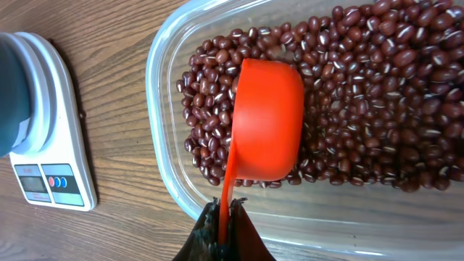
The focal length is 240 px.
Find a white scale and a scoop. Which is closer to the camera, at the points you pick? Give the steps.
White scale: pixel (48, 159), depth: about 28.5 cm
Scoop: pixel (270, 98), depth: about 9.6 cm
Depths: 9.6 < 28.5
Closer: scoop
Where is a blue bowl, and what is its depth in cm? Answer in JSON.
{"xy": [15, 104], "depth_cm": 23.0}
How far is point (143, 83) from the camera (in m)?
0.228
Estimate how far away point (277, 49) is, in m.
0.120
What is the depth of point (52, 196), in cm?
30.5
